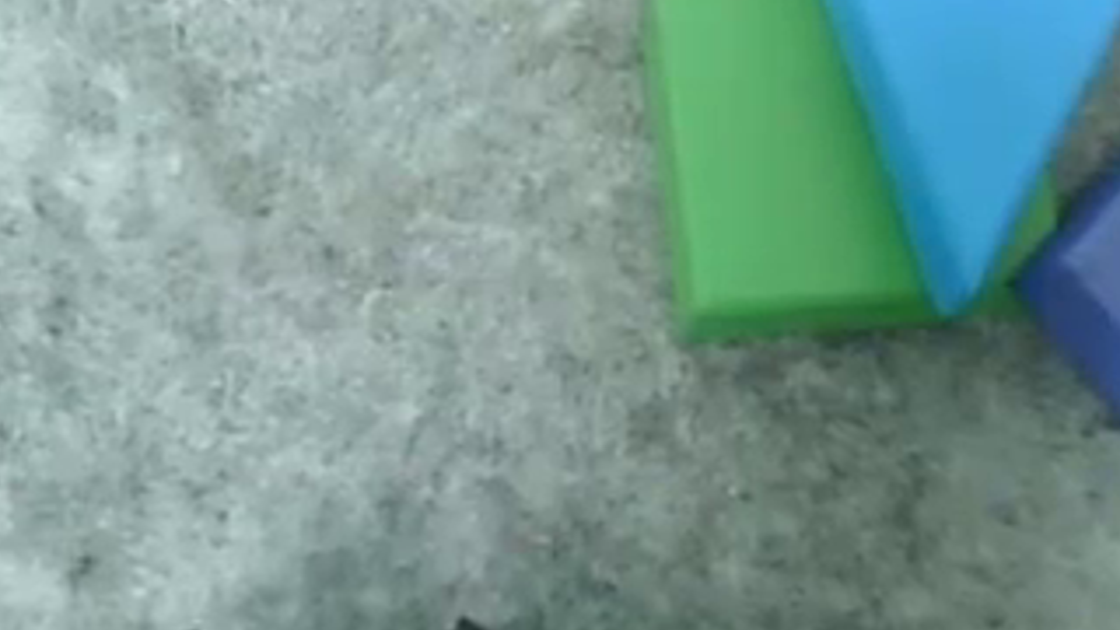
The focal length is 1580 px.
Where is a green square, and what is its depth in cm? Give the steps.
Location: (771, 159)
Edge pixels: (661, 168), (873, 140)
Size in pixels = √((873 − 661)² + (168 − 140)²) = 214 px
True size ≈ 1.9 cm
Depth = focal length × true size ÷ size in pixels = 1580 × 1.9 ÷ 214 = 14.0 cm
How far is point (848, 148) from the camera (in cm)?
14.2
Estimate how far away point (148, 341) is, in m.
0.15
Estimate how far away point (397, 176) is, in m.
0.15
